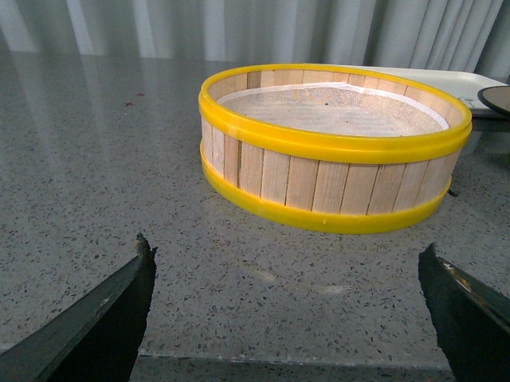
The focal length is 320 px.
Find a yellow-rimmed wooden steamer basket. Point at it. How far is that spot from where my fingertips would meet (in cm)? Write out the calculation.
Where the fingertips would meet: pixel (282, 262), depth: about 10.2 cm
Yellow-rimmed wooden steamer basket: pixel (304, 178), depth: about 19.7 cm
Ahead = object depth - fingertip depth = 19.7 - 10.2 = 9.5 cm
Right of the fingertips: about 2.1 cm
Down from the fingertips: about -3.2 cm
Total distance = sqrt(ahead^2 + right^2 + down^2) = sqrt(9.5^2 + 2.1^2 + (-3.2)^2) = 10.2 cm
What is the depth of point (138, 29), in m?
0.686
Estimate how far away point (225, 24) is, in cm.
68.8
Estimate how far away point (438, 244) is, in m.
0.208
